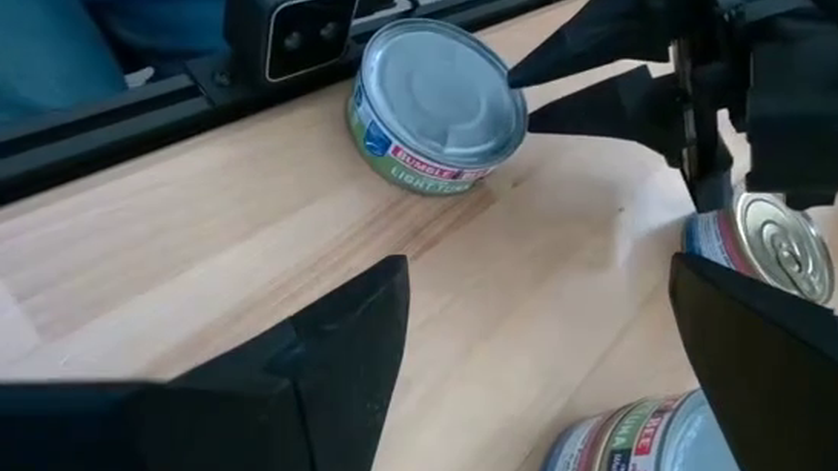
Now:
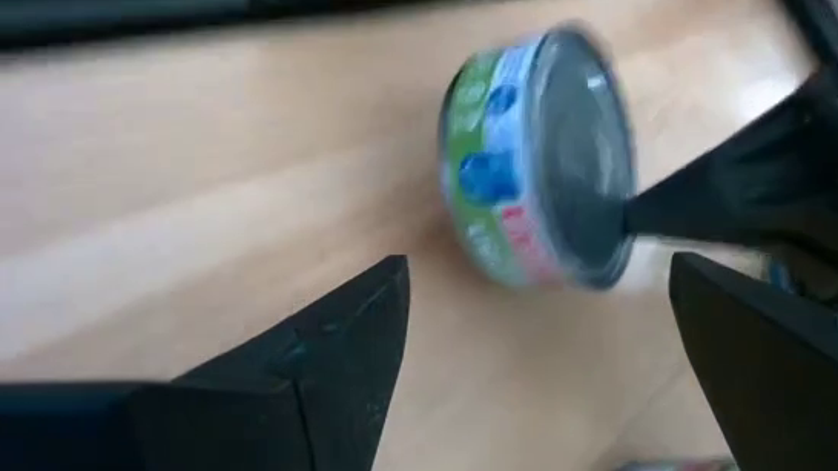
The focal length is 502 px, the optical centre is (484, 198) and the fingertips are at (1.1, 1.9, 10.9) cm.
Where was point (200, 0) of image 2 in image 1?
[170, 118]
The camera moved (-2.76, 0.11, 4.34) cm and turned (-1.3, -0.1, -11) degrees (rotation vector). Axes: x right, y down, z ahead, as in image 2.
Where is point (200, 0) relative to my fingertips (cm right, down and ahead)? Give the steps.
Match in image 1: (170, 118)
Lens distortion: small
With the camera's turn undone = (170, 118) rotated by (1.3, 0.1, 11) degrees = (192, 48)
Shift in y = 48 - 0 = 48 px
Pixels from centre = 48 - 198 = -150 px
Depth = (focal length * move down - pixels from centre * move ahead) / shift = (502 * 0.11 - (-150) * 4.34) / 48 = (55.22 - (-651)) / 48 = 706.22 / 48 = 14.7 cm
Right of the camera = (x - centre x) * depth / focal length = (200 - 484) * 14.7 / 502 = -8.3 cm
Down from the camera = (y - centre y) * depth / focal length = (0 - 198) * 14.7 / 502 = -5.8 cm
Offset = (right, down, depth) - fingertips = (-8.3, -5.8, 14.7) - (1.1, 1.9, 10.9) = (-9.4, -7.7, 3.8) cm
Between the fingers? no
